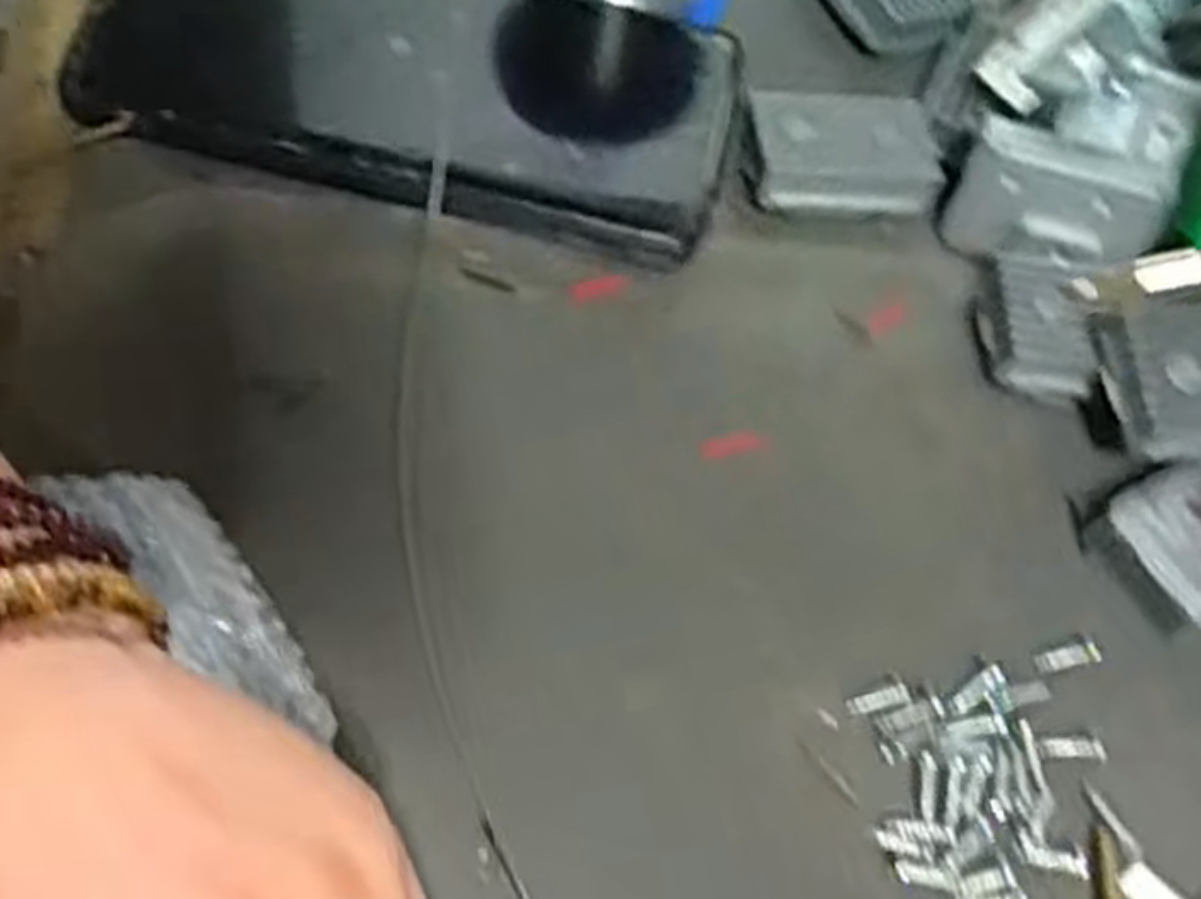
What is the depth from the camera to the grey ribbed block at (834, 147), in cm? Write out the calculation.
Edges: (749, 161), (942, 166)
True span across the view ≈ 5.0 cm
Span in pixels = √((942 − 749)² + (166 − 161)²) = 193 px
Focal length ≈ 1330 px
Depth = focal length × true span ÷ span in pixels = 1330 × 5.0 ÷ 193 = 34.5 cm
